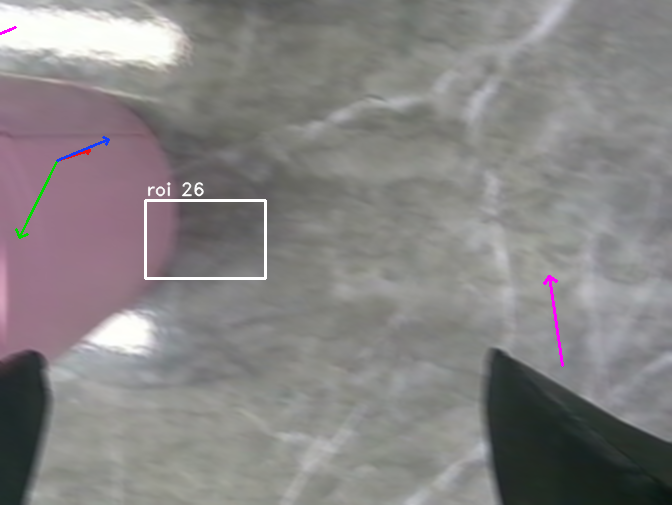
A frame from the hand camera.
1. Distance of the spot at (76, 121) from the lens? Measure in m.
0.237
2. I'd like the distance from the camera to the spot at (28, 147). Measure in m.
0.186
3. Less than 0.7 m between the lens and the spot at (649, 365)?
yes
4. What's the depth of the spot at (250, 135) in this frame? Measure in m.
0.311
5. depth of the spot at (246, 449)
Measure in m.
0.332
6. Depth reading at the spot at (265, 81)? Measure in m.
0.308
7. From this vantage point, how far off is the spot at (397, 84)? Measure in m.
0.307
